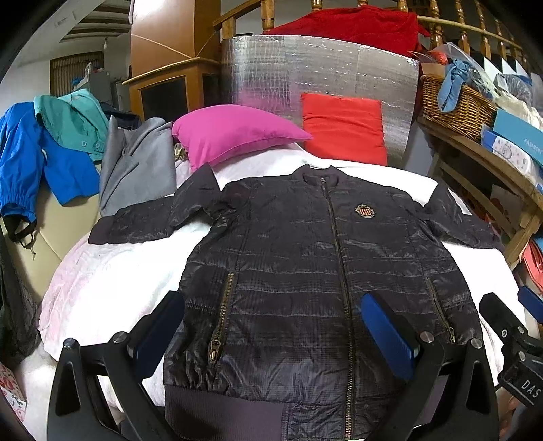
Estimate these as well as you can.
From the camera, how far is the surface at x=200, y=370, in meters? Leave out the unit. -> 0.197
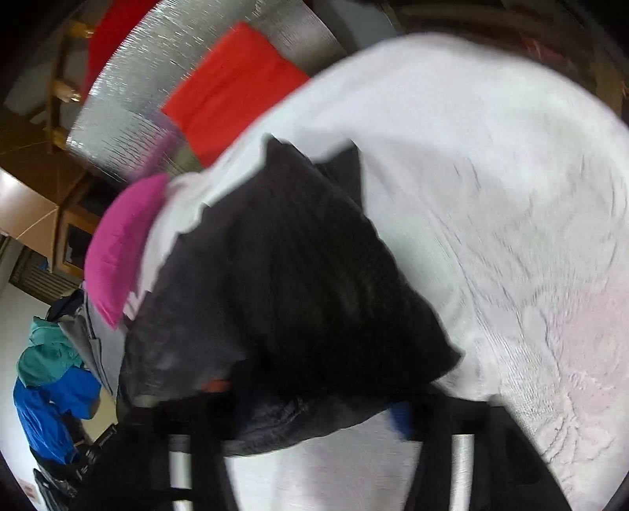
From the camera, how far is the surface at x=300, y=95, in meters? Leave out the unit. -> 0.388
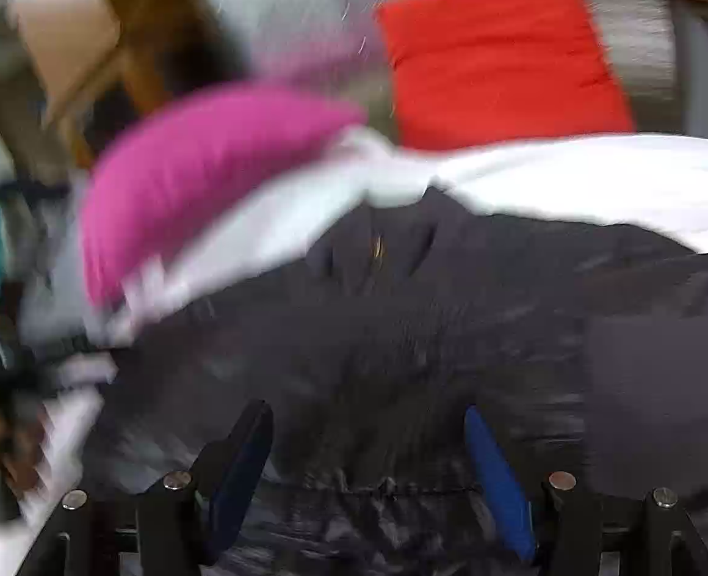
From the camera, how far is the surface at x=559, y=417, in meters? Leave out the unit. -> 0.152
